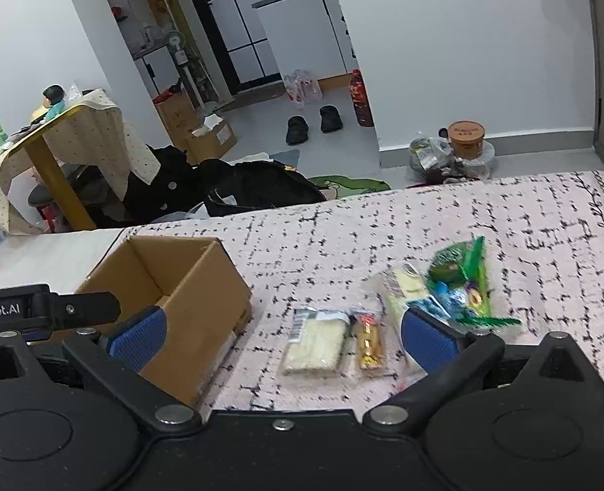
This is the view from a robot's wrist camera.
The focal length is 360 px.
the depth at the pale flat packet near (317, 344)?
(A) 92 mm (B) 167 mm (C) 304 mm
C

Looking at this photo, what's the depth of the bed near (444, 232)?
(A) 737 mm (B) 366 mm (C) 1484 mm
B

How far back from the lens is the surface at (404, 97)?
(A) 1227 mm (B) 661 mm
A

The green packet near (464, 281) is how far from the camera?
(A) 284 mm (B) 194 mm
A

